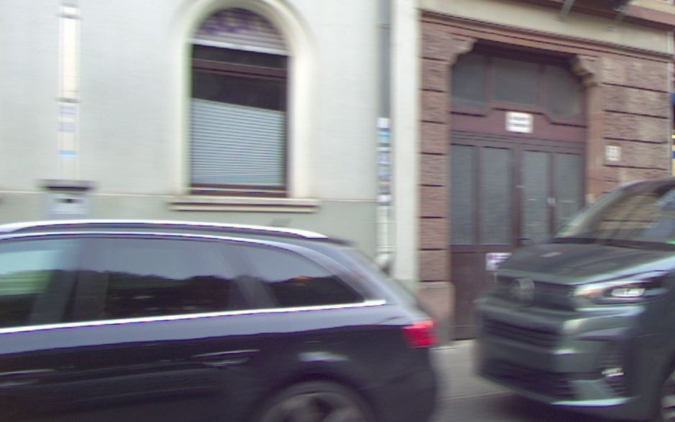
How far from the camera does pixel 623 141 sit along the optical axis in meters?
9.16

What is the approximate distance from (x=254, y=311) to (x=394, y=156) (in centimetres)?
461

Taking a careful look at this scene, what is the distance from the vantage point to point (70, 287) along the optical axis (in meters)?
3.30

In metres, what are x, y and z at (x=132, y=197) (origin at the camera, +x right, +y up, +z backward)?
(-1.89, 0.12, -7.05)

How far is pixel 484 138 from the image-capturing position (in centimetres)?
863

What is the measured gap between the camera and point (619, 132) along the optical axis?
9050 millimetres

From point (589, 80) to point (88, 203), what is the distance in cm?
619

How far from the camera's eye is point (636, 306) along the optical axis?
4.26 metres

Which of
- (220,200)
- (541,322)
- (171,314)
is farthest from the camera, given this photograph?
(220,200)

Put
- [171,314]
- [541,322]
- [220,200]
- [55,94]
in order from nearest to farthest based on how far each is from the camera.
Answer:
[171,314]
[541,322]
[55,94]
[220,200]

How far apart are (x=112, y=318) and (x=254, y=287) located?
1697 millimetres

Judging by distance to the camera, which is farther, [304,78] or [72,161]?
[304,78]

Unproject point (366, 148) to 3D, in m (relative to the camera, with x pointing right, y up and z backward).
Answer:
(0.35, 0.67, -7.98)

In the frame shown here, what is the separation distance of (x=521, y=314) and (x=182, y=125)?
428cm

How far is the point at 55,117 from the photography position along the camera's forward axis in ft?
22.6

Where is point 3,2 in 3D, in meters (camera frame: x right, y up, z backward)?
(-2.88, 1.76, -6.77)

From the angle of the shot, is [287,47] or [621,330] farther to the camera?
[287,47]

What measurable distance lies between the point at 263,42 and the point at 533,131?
3516mm

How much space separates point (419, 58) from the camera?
8.02m

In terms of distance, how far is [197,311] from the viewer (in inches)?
137

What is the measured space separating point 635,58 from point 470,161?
2910 mm

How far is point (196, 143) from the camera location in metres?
7.71

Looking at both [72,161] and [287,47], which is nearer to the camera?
[72,161]
